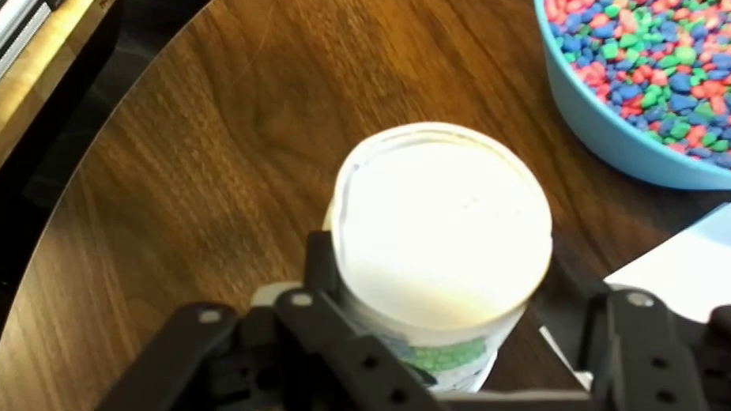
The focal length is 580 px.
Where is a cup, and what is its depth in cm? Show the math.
Pixel: (438, 222)
Opposite edges: (334, 192), (527, 301)
Size in pixels = √((527 − 334)² + (301 − 192)²) = 222 px
True size ≈ 5.6 cm
Depth = focal length × true size / size in pixels = 580 × 5.6 / 222 = 14.6 cm
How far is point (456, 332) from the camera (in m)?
0.138
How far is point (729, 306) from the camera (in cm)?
12.0
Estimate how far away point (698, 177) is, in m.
0.235
